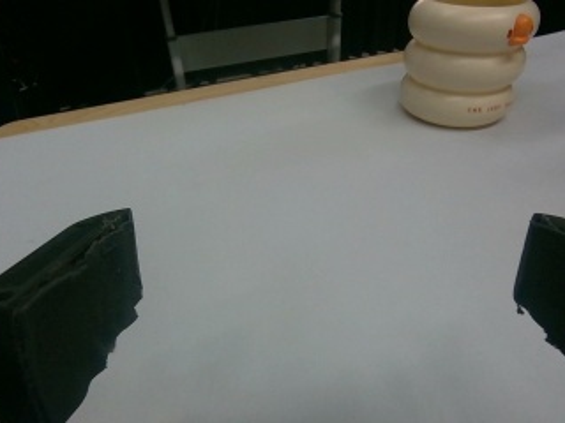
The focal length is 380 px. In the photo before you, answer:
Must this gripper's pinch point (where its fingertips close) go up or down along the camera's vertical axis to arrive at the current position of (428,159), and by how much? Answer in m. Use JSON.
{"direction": "up", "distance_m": 0.049}

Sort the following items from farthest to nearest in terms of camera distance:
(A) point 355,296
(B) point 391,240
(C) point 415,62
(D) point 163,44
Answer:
1. (D) point 163,44
2. (C) point 415,62
3. (B) point 391,240
4. (A) point 355,296

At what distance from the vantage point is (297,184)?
0.284m

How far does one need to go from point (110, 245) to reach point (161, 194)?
0.212 metres

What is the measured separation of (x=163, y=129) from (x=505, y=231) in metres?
0.299

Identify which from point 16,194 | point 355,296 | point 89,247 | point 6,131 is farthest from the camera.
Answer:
point 6,131

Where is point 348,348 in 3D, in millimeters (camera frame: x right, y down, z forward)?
(31, 64, 177)

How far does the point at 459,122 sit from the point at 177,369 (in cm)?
29.9

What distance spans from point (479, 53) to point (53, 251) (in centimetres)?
33.3

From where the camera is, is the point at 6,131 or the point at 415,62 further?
the point at 6,131

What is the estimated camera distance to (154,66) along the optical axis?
5.291 ft

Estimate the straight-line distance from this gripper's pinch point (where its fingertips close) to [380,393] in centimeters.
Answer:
8.8

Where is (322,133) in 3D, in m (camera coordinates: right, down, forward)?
(0.036, -0.071, 0.347)

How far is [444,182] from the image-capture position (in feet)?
0.914

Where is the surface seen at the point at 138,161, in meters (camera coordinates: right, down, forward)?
(-0.120, -0.042, 0.323)

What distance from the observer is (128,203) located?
0.275 metres

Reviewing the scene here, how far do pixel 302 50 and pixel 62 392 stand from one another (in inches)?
76.40

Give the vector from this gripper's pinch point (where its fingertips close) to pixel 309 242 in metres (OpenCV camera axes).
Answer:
(0.005, 0.011, 0.122)

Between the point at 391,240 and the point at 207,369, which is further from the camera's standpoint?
the point at 391,240

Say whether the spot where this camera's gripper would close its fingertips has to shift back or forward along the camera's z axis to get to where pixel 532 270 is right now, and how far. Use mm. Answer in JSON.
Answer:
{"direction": "back", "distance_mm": 31}

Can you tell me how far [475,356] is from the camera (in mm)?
170

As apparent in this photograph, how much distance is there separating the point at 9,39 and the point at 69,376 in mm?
1719

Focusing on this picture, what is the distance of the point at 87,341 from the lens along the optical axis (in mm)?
70

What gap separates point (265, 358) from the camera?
0.175 m

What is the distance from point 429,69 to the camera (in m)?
0.322

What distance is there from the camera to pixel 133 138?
1.169 feet

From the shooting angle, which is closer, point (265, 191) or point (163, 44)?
point (265, 191)
